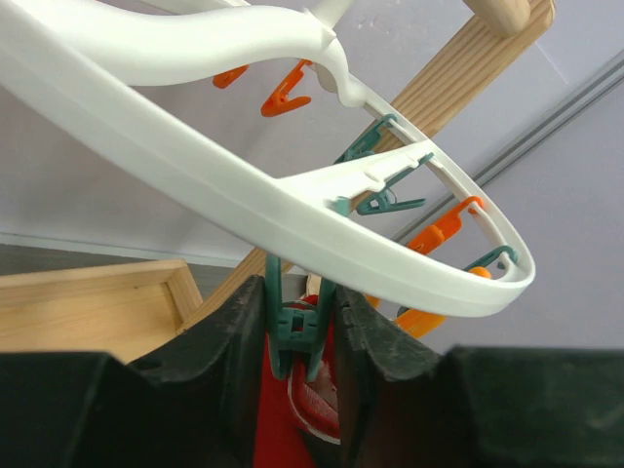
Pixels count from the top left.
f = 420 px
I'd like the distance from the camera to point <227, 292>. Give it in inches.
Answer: Approximately 21.0in
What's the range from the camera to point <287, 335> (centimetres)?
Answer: Approximately 13.6cm
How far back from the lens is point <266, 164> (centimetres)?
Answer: Approximately 62.8cm
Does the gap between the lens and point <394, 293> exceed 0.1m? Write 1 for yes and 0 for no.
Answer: 1
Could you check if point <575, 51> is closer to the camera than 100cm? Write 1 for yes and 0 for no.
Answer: 1
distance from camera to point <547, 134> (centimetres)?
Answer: Approximately 75.2cm
